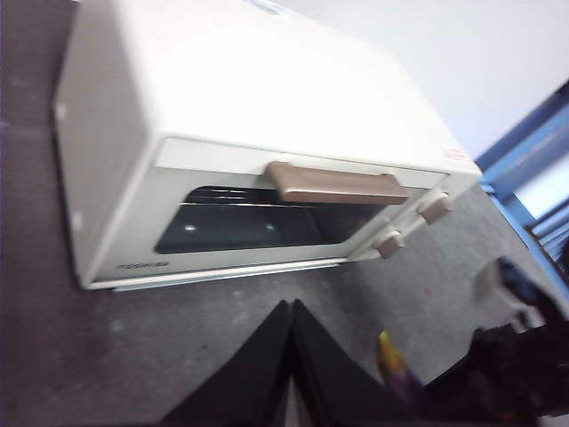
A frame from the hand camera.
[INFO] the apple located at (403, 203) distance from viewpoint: Can't see any apple
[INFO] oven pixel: (222, 133)
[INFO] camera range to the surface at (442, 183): 41.2 centimeters
